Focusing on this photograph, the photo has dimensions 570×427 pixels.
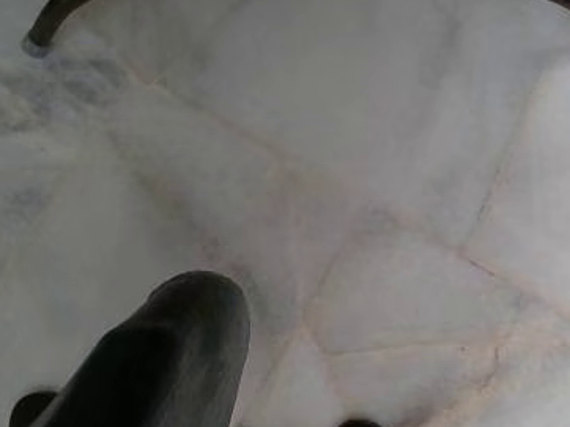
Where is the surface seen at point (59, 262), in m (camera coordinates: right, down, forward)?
(-0.235, 0.053, 0.702)

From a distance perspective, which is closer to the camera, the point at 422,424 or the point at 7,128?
the point at 422,424

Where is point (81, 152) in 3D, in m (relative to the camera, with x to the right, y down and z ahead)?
(-0.215, -0.063, 0.720)

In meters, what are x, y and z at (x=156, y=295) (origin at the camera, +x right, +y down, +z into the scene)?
(-0.018, 0.012, 0.091)

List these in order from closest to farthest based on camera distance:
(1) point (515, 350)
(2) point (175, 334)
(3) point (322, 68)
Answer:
(2) point (175, 334) → (1) point (515, 350) → (3) point (322, 68)

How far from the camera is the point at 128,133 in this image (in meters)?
0.714

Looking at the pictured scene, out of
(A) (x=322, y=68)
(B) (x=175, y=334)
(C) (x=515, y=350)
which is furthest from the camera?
(A) (x=322, y=68)

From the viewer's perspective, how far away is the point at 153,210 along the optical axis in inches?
27.33

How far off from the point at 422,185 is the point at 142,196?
0.967 ft

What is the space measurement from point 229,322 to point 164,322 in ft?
0.048

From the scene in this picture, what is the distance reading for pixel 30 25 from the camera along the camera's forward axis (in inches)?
29.83

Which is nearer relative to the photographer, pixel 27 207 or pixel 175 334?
pixel 175 334

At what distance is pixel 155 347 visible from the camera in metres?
0.074

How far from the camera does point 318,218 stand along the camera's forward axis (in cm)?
66.1

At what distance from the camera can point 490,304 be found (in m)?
0.613

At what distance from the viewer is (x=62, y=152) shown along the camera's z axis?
72.4 centimetres

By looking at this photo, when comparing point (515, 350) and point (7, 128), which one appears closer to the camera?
point (515, 350)

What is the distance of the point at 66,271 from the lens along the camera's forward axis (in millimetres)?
699

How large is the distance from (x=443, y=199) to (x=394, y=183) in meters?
0.053

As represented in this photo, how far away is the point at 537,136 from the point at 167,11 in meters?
0.419

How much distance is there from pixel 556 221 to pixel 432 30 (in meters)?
0.239

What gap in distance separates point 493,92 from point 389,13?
0.458 ft

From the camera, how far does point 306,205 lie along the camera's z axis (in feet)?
2.183
